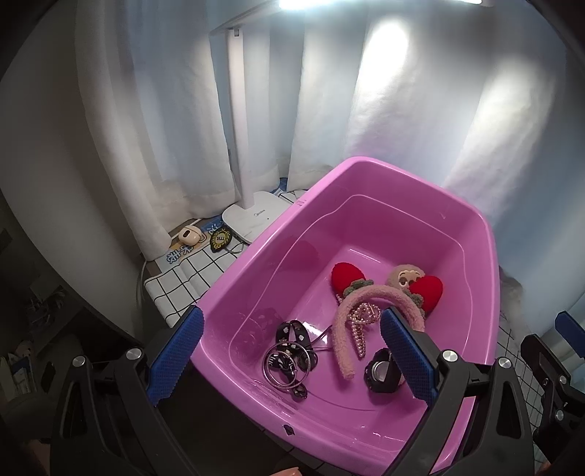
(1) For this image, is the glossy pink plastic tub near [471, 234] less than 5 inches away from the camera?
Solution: No
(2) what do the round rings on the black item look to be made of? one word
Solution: Metal
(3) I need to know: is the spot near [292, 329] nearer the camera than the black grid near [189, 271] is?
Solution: Yes
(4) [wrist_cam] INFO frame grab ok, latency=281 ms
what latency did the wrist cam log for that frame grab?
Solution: The logged latency was 281 ms.
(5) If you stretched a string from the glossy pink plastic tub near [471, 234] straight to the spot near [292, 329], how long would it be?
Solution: 12.6 inches
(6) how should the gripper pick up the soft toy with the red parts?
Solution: Close gently around its soft body and lift slowly so nothing tangled with it gets dragged along.
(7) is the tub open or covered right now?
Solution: It's open, with nothing covering the top.
